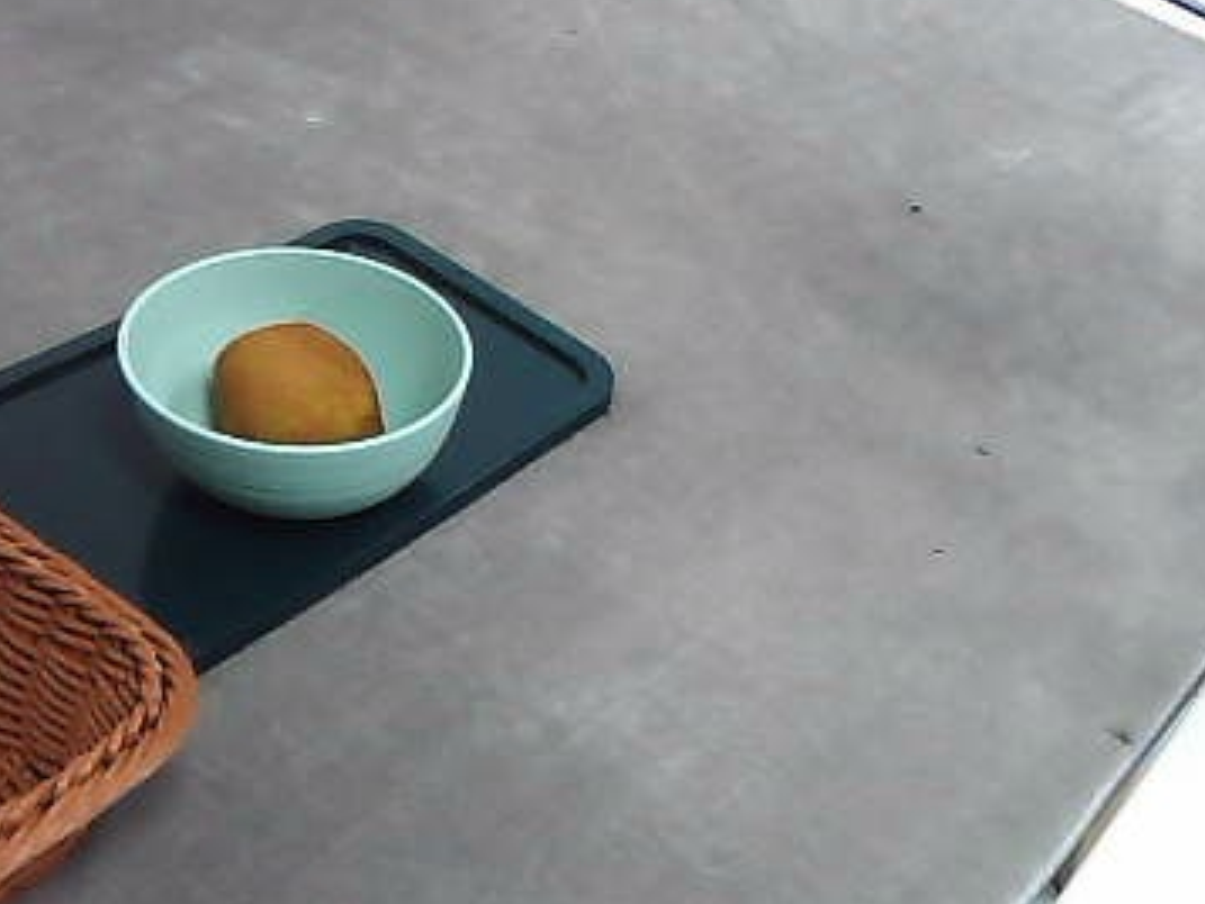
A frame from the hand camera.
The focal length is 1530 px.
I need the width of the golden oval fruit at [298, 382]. 57 mm
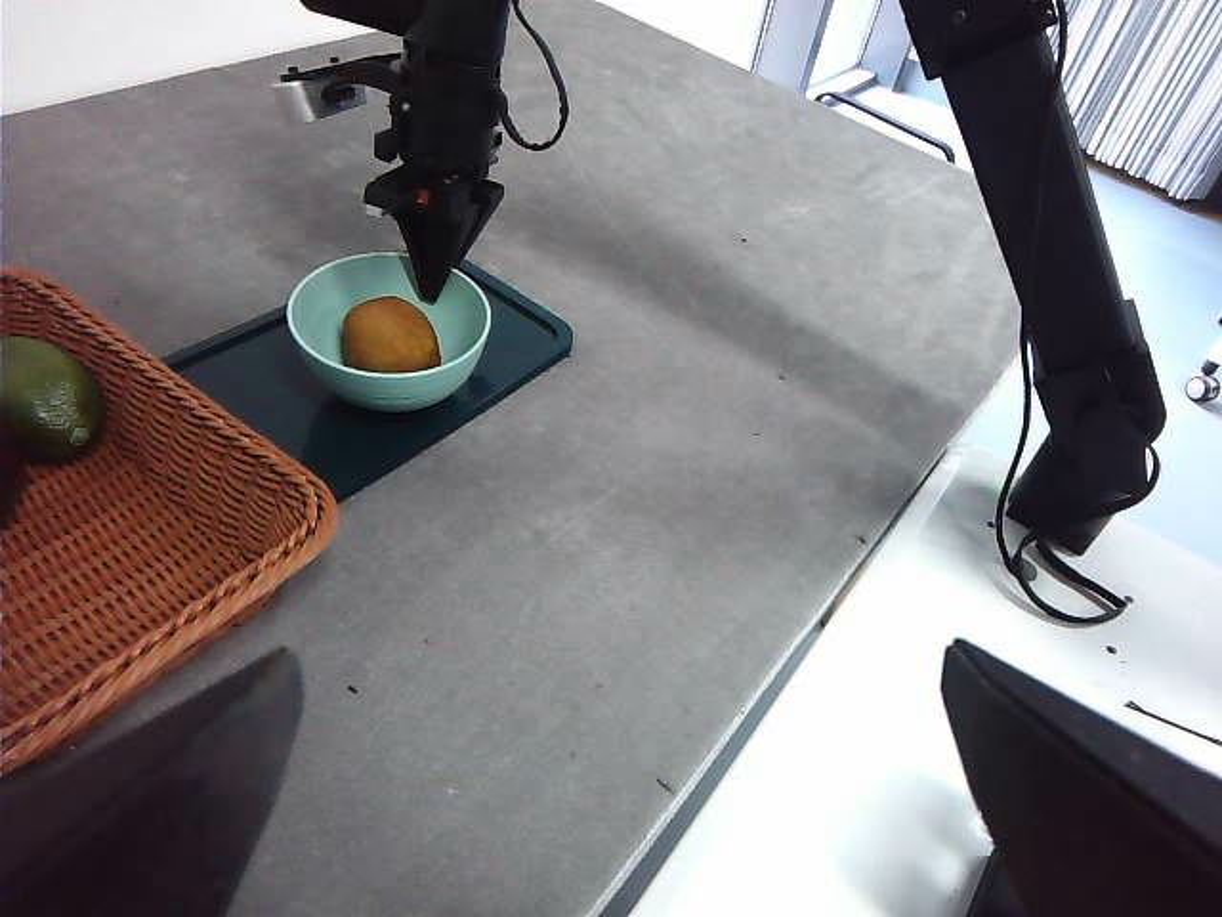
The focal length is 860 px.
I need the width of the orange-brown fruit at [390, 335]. 57 mm
